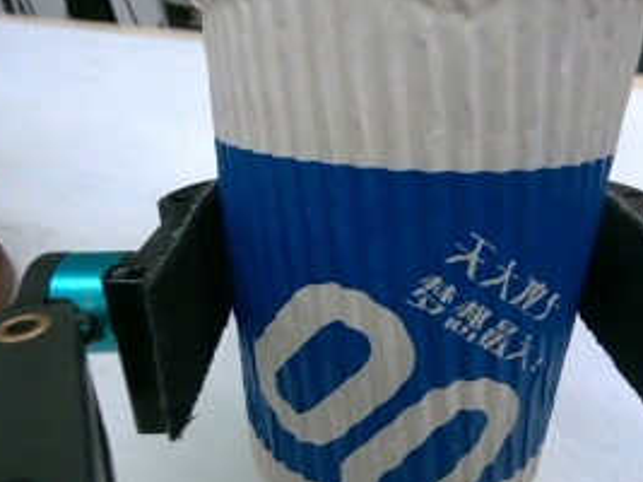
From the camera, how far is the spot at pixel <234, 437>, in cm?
About 14.7 cm.
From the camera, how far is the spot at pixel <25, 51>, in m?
About 0.468 m.
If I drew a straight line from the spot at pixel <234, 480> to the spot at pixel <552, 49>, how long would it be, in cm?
About 12.5 cm.
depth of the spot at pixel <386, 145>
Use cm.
About 6.3 cm.
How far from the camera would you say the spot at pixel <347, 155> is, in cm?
About 6.5 cm.
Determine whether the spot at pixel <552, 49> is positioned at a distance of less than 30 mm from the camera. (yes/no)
No.
